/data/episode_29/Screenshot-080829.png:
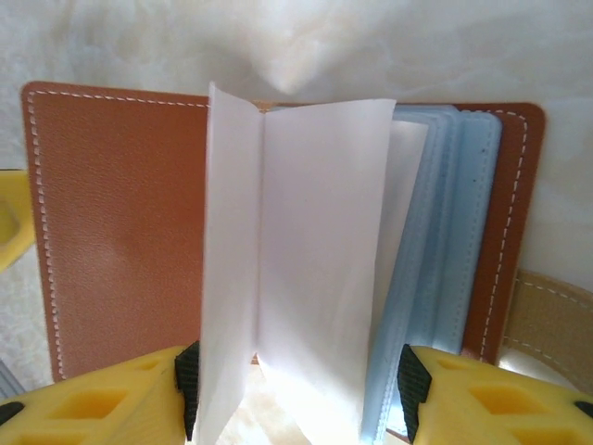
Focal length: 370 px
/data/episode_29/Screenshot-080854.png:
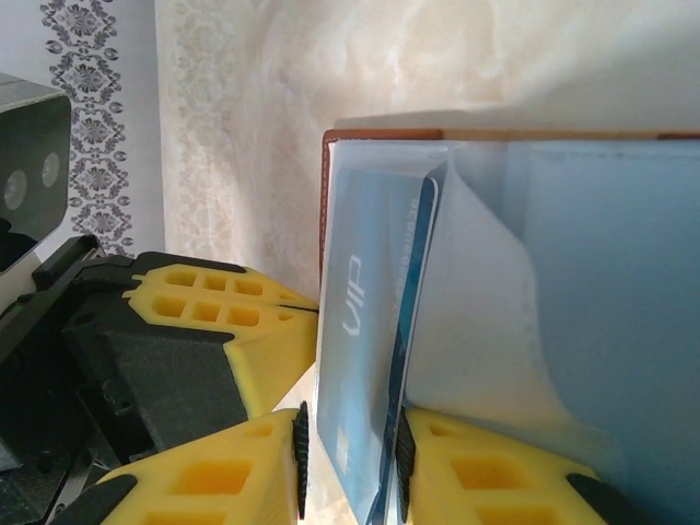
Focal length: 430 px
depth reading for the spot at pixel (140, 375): 0.128 m
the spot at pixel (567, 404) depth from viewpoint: 0.066 m
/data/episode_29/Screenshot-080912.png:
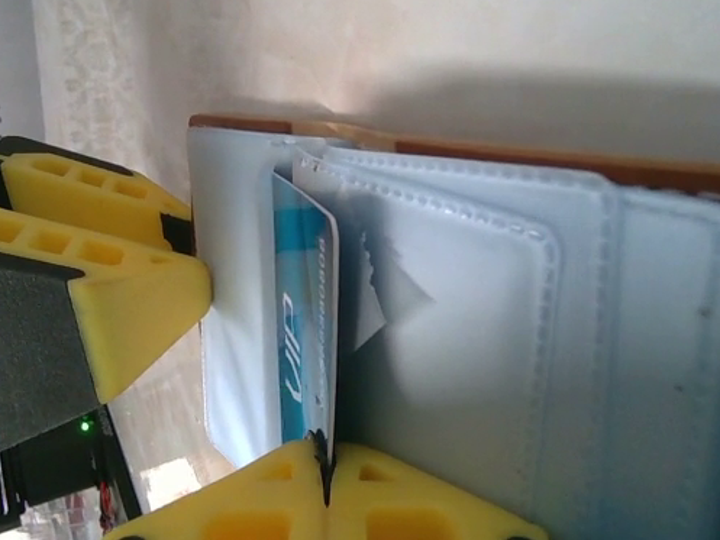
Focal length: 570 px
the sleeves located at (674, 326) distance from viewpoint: 0.057 m
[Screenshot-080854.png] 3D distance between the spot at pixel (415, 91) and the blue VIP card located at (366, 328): 0.059 m
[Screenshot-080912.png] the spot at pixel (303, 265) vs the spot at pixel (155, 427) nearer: the spot at pixel (303, 265)
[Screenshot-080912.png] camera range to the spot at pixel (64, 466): 0.425 m
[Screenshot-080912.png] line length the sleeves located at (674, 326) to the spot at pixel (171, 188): 0.179 m
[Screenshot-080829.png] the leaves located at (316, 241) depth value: 0.099 m
